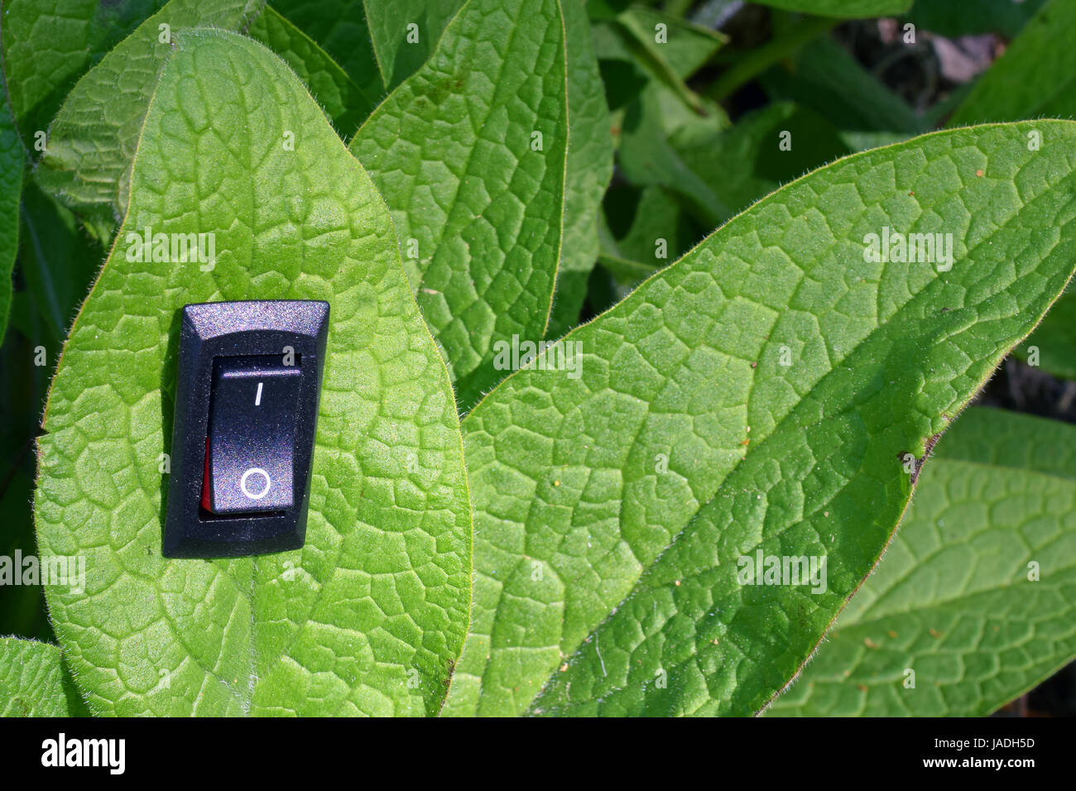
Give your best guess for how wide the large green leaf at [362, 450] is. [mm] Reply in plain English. Width-wise, the large green leaf at [362, 450] comes in at 49 millimetres.
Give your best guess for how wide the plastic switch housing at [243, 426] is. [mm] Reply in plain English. Width-wise, the plastic switch housing at [243, 426] comes in at 16 millimetres.
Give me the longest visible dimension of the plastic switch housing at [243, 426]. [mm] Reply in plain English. In the real world, the longest dimension of the plastic switch housing at [243, 426] is about 30 millimetres.
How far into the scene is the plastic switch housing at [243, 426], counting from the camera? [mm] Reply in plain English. The plastic switch housing at [243, 426] lies at roughly 166 millimetres from the camera.
